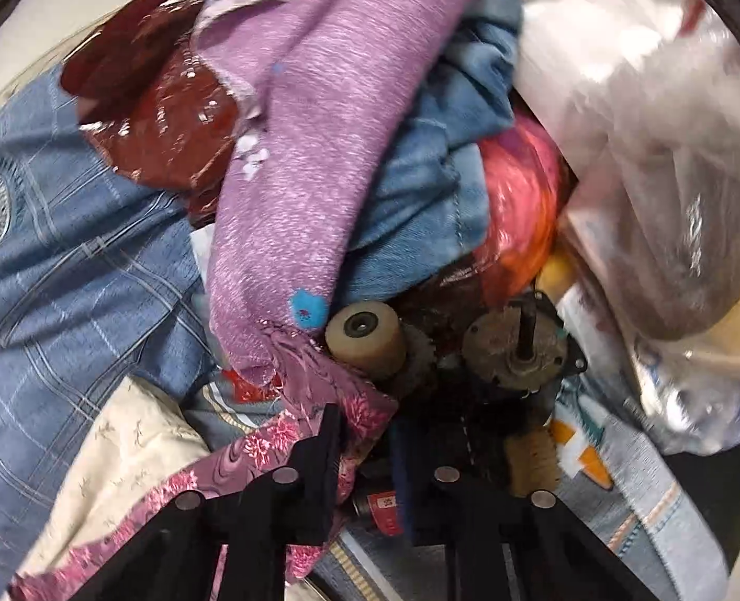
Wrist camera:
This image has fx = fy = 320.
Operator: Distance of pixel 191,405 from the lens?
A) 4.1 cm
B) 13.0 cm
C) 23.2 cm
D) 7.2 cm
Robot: C
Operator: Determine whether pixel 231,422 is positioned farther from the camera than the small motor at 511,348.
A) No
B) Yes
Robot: B
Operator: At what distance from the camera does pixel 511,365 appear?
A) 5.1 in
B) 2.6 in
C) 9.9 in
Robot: A
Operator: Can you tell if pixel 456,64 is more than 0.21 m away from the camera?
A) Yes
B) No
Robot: B
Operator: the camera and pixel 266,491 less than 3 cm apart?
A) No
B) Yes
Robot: A
